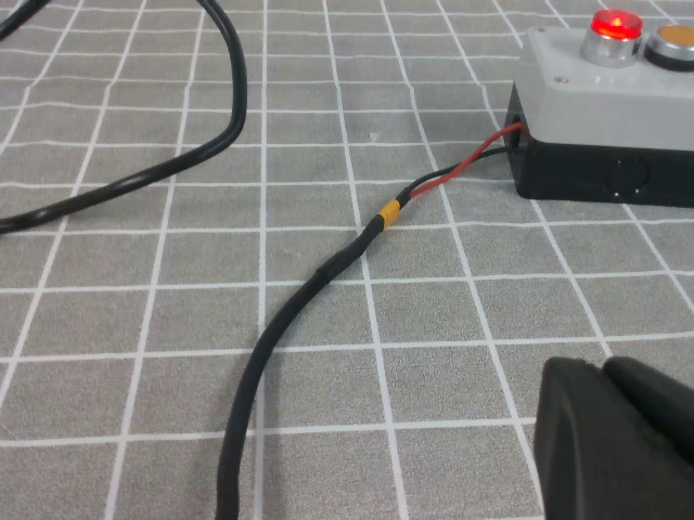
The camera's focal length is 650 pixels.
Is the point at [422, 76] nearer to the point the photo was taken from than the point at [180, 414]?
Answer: Nope.
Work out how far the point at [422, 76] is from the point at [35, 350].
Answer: 30.9 cm.
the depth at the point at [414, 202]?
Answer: 35.0 cm.
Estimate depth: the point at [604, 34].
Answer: 32.1 cm.
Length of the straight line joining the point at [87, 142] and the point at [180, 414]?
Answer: 20.3 cm.
